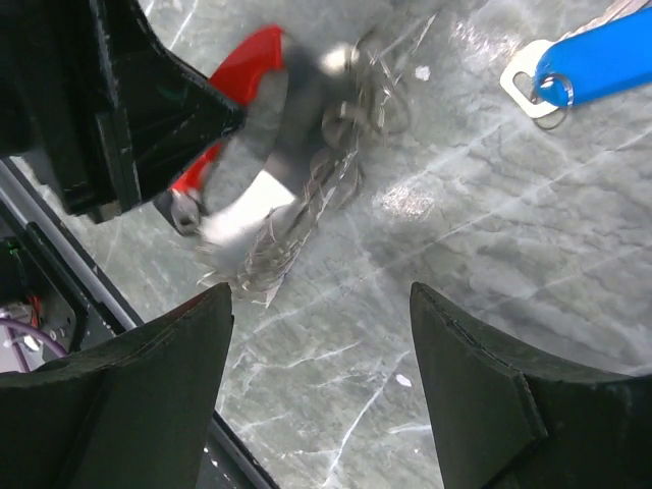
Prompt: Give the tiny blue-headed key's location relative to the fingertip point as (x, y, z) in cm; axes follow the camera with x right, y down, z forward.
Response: (9.4, -7.8, -2.0)

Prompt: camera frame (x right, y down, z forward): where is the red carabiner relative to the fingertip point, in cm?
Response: (-3.4, -11.4, 5.5)

